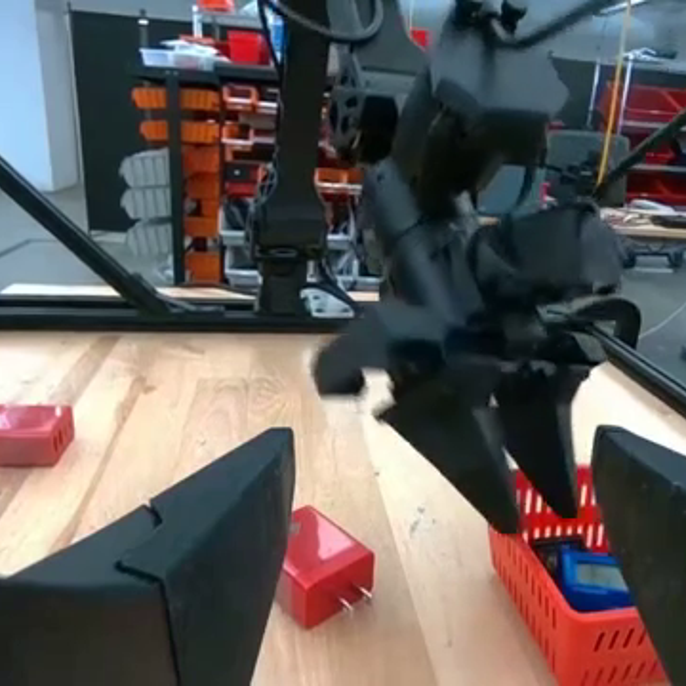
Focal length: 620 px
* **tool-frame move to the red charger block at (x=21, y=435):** left by 25.8 cm, down by 14.9 cm, forward by 27.4 cm
